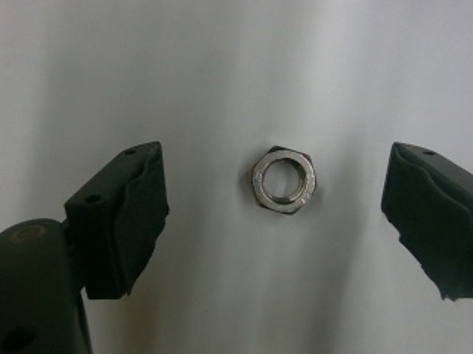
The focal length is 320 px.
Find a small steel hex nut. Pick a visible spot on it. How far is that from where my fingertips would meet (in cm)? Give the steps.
Where the fingertips would meet: at (268, 163), depth ~ 10.8 cm
Small steel hex nut: at (287, 204), depth ~ 10.9 cm
Forward = object depth - fingertip depth = 10.9 - 10.8 = 0.1 cm
Right of the fingertips ~ 0.7 cm
Down from the fingertips ~ 1.4 cm
Total distance = sqrt(forward**2 + right**2 + down**2) = sqrt(0.1**2 + 0.7**2 + 1.4**2) = 1.6 cm
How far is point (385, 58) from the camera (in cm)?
11.9
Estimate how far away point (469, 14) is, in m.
0.118
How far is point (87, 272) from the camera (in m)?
0.073
